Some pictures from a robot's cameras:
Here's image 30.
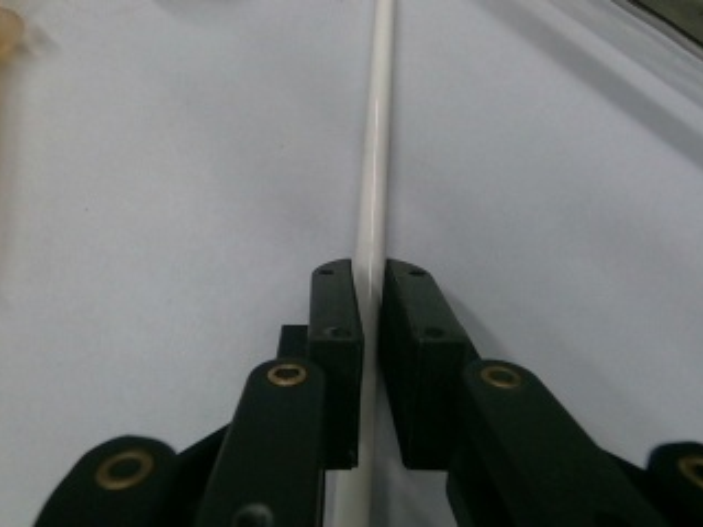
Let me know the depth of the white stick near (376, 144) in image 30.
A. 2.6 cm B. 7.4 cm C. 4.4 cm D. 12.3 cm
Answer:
D
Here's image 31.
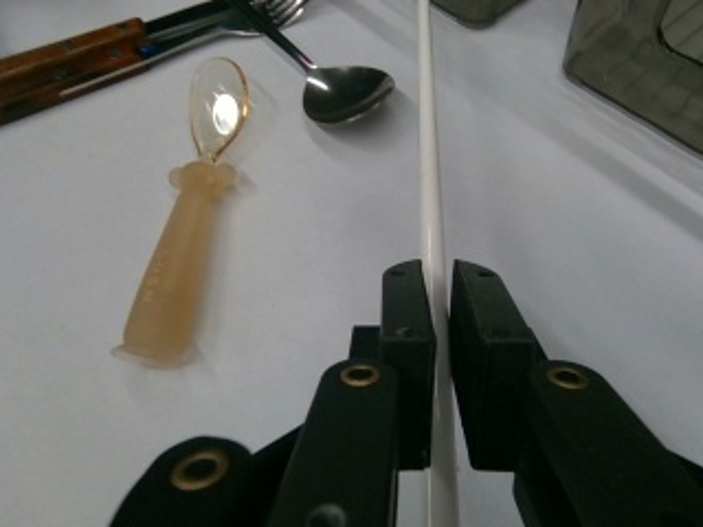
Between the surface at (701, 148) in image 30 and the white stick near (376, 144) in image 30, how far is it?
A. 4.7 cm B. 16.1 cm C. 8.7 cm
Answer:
C
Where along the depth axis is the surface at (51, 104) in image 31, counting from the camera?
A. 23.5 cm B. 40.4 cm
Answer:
A
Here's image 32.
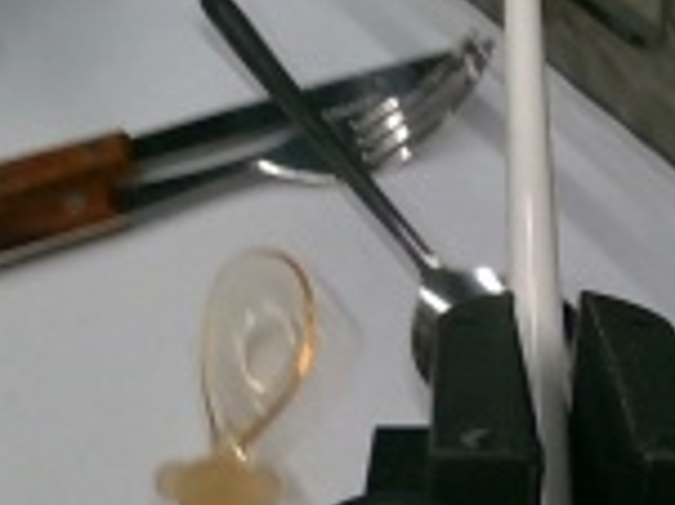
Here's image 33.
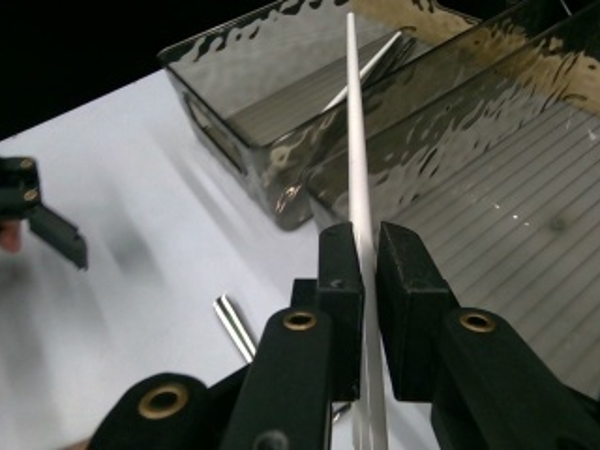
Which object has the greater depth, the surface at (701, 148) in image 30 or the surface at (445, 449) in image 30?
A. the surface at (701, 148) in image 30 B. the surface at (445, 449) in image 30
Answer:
A
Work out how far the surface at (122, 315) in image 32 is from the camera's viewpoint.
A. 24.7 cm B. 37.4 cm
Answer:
A
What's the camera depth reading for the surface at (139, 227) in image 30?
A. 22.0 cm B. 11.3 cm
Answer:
B
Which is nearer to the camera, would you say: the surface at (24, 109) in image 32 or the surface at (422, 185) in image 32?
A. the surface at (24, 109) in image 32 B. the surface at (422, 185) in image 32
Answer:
B
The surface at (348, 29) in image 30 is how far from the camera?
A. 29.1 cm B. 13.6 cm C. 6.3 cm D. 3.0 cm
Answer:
B
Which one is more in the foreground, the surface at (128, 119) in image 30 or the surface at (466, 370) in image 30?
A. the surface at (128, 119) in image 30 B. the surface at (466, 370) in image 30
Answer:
B
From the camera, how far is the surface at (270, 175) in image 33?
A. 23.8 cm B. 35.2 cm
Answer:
A
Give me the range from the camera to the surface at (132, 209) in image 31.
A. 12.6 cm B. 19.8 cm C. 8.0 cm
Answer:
B
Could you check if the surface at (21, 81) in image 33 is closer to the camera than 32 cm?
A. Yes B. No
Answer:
B
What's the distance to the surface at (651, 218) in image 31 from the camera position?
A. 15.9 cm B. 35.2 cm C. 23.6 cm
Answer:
A
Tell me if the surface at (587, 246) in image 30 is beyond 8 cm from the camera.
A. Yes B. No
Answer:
A
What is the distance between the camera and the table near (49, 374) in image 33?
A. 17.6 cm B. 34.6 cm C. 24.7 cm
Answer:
C
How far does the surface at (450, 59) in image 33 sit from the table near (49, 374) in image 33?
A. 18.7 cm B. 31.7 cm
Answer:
B
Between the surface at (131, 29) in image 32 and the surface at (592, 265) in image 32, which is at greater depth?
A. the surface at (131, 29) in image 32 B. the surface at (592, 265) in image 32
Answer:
A
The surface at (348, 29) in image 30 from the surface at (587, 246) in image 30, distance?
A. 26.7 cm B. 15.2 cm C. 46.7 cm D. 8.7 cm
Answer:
D
